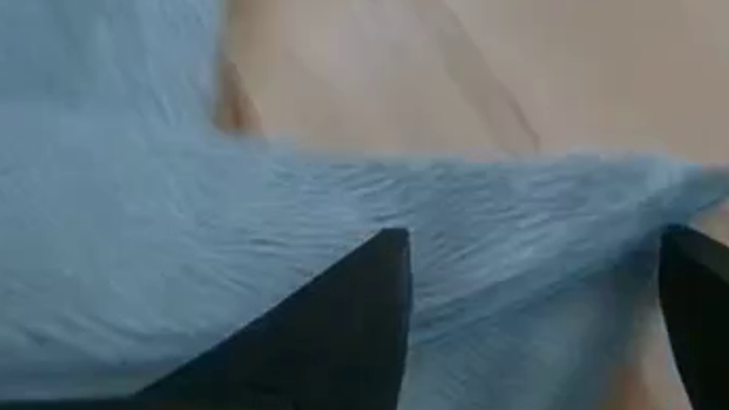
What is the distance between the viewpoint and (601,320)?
115 millimetres

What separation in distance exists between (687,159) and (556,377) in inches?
1.74

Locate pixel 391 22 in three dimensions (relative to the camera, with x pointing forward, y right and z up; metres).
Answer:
(0.141, 0.006, 0.038)

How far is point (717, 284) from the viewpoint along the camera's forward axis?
3.13 inches

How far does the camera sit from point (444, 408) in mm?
122

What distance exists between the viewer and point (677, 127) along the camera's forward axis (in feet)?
0.38

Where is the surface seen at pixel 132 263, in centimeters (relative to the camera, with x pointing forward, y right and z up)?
(14.4, -4.4, -1.1)

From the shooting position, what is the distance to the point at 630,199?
0.11 metres

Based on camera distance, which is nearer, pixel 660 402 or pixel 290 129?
pixel 660 402

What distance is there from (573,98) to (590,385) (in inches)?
2.02

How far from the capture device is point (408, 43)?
13.9 centimetres

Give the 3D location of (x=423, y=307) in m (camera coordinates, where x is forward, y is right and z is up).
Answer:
(0.125, 0.011, -0.018)

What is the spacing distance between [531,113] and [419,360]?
0.05 metres

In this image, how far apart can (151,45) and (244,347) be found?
0.343 feet

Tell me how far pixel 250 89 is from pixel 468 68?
0.05m

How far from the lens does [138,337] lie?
0.458 feet

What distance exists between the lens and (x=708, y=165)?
0.11 meters

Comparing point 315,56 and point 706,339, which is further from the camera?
point 315,56

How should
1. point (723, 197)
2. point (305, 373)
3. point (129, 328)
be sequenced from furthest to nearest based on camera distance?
point (129, 328)
point (723, 197)
point (305, 373)

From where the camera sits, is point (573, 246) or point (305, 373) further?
point (573, 246)

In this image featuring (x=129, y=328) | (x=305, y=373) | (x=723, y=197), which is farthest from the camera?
(x=129, y=328)

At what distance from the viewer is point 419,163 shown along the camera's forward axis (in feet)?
0.43
